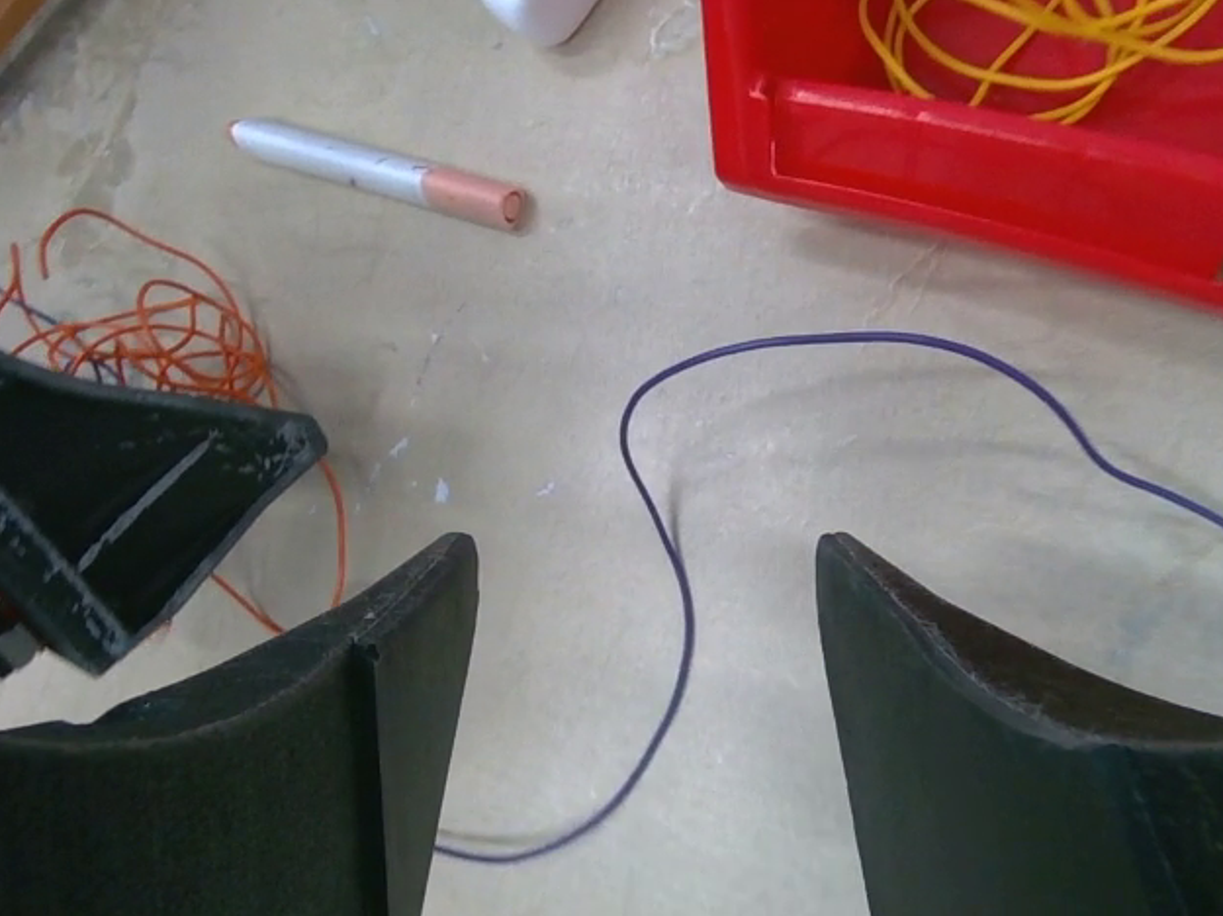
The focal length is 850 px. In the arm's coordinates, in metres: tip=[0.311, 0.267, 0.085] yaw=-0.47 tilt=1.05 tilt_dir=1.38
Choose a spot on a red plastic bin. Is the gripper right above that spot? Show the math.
Red plastic bin: at (1216, 190)
Where the gripper would land: (775, 548)
Error right in the image ~ 0.093 m
Error up in the image ~ 0.061 m
Image right, in the arm's axes = (cos(yaw), sin(yaw)) = (cos(-0.47), sin(-0.47)) = (0.892, -0.453)
Image up, in the arm's axes = (-sin(yaw), cos(yaw)) = (0.453, 0.892)
Move = error right * image right + error up * image up = 0.093 * (0.892, -0.453) + 0.061 * (0.453, 0.892) = (0.111, 0.012) m
New position = tip + move = (0.311, 0.267) + (0.111, 0.012) = (0.422, 0.279) m
Distance to move = sqrt(0.111**2 + 0.012**2) = 0.112 m
Lined up (within 0.02 m)? 0.112 >= 0.02, so no
